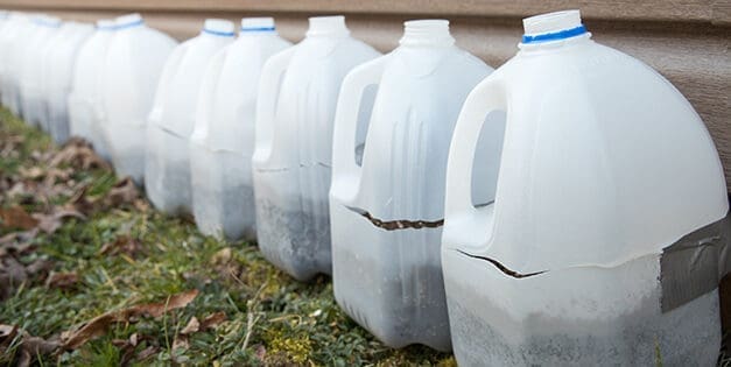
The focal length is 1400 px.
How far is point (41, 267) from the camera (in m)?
1.414
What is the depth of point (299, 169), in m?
1.265
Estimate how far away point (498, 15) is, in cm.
121.7
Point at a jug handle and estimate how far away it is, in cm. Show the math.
Position in the image: (468, 148)
Edge pixels: (457, 219), (489, 76)
Apparent size = √((489 − 457)² + (219 − 76)²) = 147 px
Real size ≈ 10.5 cm
Depth = focal length × real size ÷ apparent size = 1400 × 10.5 ÷ 147 = 100.0 cm
